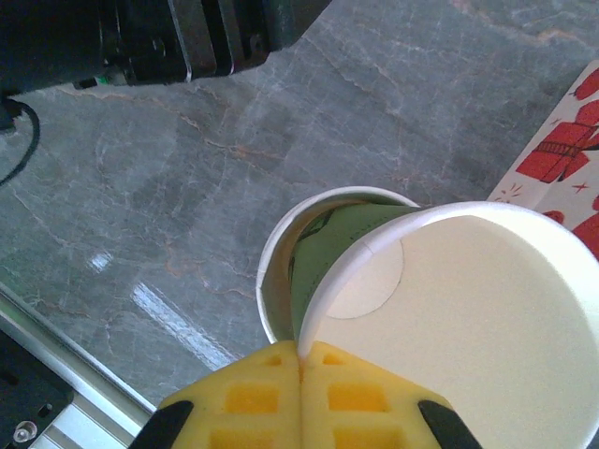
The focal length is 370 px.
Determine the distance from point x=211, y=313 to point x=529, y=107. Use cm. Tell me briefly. The direct distance between point x=211, y=313 and point x=529, y=107 works out to 30.1 cm.
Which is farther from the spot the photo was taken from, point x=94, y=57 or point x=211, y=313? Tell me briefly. When point x=94, y=57 and point x=211, y=313 are compared by camera distance, the farther is point x=211, y=313.
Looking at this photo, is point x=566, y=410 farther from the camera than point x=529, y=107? No.
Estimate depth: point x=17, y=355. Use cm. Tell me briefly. In this image, the depth of point x=17, y=355 is roughly 26.2 cm.
